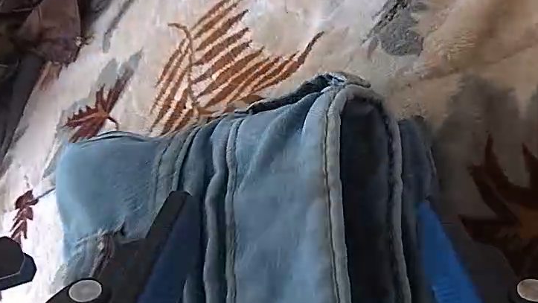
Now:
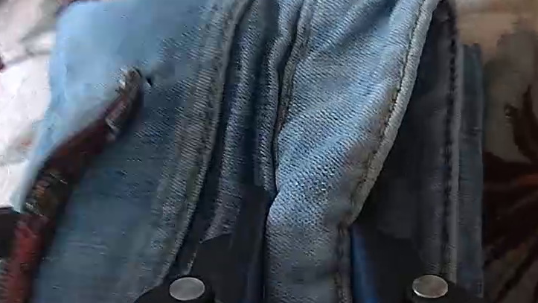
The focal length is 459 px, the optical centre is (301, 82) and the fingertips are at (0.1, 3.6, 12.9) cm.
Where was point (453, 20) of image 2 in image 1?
[381, 106]
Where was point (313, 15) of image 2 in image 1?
[236, 146]
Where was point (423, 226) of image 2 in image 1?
out of view
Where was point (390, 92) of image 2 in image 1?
[321, 206]
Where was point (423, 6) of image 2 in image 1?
[330, 113]
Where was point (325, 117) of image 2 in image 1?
[270, 241]
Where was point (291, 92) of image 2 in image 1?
[234, 224]
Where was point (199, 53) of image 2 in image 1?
[154, 206]
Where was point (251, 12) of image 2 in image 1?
[189, 158]
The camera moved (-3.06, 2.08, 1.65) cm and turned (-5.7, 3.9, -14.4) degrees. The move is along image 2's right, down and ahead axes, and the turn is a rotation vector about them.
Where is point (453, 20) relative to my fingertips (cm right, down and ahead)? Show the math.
Match in image 1: (381, 106)
Lens distortion: small
Corrected for the turn = (381, 106) rotated by (5.7, -3.9, 14.4) degrees = (347, 76)
Disparity in x = 347 − 453 = -106 px
Pixels from centre = 347 − 301 = 46 px
Depth = (focal length × move right − pixels from centre × move ahead) ÷ disparity = (459 × (-3.06) − 46 × 1.65) ÷ (-106) = (-1404.54 − 75.9) ÷ (-106) = -1480.44 ÷ (-106) = 14.0 cm
Right of the camera ≈ 4.8 cm
Down from the camera ≈ -2.0 cm
Offset = (right, down, depth) − fingertips = (4.8, -2.0, 14.0) − (0.1, 3.6, 12.9) = (4.7, -5.6, 1.1) cm
Is that point where the fingertips would close? no
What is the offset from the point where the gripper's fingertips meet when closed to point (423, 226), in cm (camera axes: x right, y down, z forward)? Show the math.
Match in image 1: out of view, so can't triangulate
Depth by eye ≈ 11.9 cm
Right of the camera ≈ 3.4 cm
Down from the camera ≈ 4.0 cm
Offset = (right, down, depth) − fingertips = (3.4, 4.0, 11.9) − (0.1, 3.6, 12.9) = (3.3, 0.4, -1.0) cm
Is that point where the fingertips would close? maybe
